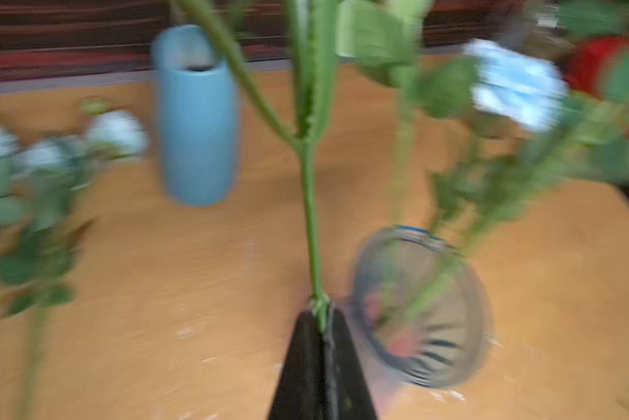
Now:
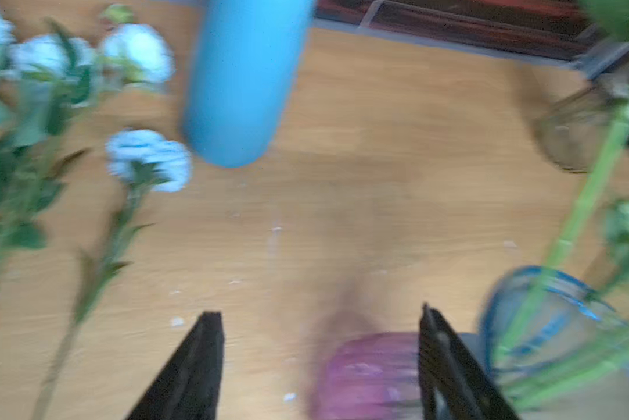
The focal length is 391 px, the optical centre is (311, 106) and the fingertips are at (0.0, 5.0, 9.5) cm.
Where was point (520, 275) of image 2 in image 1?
[380, 235]
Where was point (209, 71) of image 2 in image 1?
[171, 139]
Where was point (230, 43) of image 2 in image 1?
[179, 119]
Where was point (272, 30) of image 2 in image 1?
[206, 104]
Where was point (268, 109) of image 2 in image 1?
[223, 156]
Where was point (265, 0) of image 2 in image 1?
[194, 87]
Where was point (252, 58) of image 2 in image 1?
[198, 125]
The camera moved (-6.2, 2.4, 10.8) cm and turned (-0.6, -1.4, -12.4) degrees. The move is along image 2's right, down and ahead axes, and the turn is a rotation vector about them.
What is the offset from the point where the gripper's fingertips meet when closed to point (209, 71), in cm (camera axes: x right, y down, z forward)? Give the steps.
In image 1: (171, 139)
Lens distortion: small, but non-square pixels can throw off triangulation
Estimated depth ≈ 31.3 cm
Right of the camera = (x − centre x) × depth / focal length = (209 − 311) × 31.3 / 391 = -8.2 cm
Down from the camera = (y − centre y) × depth / focal length = (71 − 106) × 31.3 / 391 = -2.8 cm
From the fingertips = (right, down, depth) − fingertips = (-8.2, -2.8, 31.3) − (0.0, 5.0, 9.5) = (-8.2, -7.8, 21.8) cm
Between the fingers? no
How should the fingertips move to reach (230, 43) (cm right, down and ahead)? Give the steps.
In image 1: (179, 119)
Lens distortion: small, but non-square pixels can throw off triangulation
Estimated depth ≈ 28.8 cm
Right of the camera ≈ -6.0 cm
Down from the camera ≈ -4.4 cm
From the fingertips = (right, down, depth) − fingertips = (-6.0, -4.4, 28.8) − (0.0, 5.0, 9.5) = (-6.0, -9.4, 19.3) cm
Between the fingers? no
